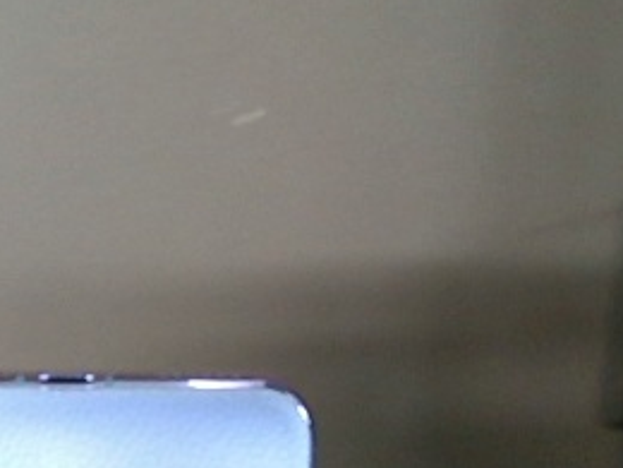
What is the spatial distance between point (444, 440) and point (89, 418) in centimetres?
25.6

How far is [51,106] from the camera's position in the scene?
329mm

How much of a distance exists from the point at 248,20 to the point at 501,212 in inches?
4.71

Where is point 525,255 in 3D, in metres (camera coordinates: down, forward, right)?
(0.008, 0.371, 0.079)

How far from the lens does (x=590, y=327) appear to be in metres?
0.38

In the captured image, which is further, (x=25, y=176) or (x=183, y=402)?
(x=25, y=176)

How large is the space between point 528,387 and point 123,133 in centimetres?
18.3

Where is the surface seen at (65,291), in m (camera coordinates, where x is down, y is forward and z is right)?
(0.021, 0.335, -0.091)

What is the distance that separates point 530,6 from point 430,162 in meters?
0.07

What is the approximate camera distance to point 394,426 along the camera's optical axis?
366 mm

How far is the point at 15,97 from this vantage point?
32.6 centimetres

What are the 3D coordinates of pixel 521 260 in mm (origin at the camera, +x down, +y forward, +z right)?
(10, 371, 77)

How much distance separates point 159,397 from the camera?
0.14 m

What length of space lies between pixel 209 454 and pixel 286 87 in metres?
0.23

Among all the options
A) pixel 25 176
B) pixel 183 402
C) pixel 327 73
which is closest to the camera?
pixel 183 402

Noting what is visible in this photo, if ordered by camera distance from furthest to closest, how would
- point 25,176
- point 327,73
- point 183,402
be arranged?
point 327,73
point 25,176
point 183,402

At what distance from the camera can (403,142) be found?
35.8 centimetres

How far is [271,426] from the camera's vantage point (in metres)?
0.14

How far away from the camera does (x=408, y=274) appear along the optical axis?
36.3cm

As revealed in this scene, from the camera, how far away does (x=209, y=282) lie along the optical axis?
13.65 inches

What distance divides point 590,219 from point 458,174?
0.177ft
